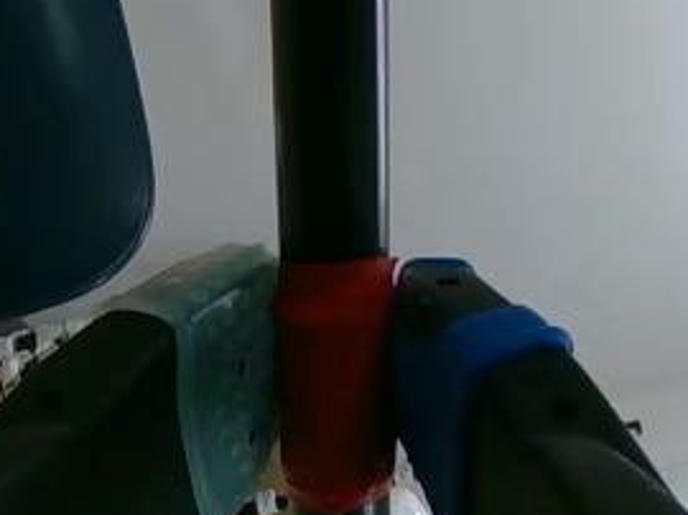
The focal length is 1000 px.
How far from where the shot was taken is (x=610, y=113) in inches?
68.54

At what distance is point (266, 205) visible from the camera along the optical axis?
187.0cm

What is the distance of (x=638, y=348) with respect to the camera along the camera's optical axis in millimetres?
2390

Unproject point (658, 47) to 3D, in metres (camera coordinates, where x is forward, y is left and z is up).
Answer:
(1.625, -0.524, 0.350)

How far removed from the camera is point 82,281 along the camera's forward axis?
0.687m

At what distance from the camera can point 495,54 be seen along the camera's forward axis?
161.9 centimetres

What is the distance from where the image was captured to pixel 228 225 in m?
1.904

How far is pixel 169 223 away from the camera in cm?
189.2

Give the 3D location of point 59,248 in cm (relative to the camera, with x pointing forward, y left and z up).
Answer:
(67.9, 18.7, 0.6)

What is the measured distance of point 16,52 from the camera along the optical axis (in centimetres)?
66.3

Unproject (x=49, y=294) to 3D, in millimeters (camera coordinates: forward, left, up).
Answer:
(681, 194, -25)

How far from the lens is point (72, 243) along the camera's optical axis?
2.234 ft

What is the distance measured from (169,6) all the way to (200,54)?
104mm
